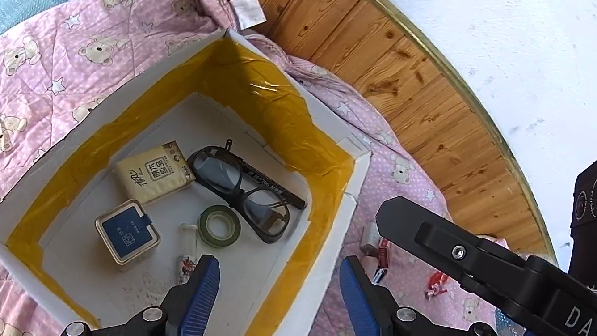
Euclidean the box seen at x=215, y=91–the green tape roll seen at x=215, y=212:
16.2 cm
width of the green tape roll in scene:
4.9 cm
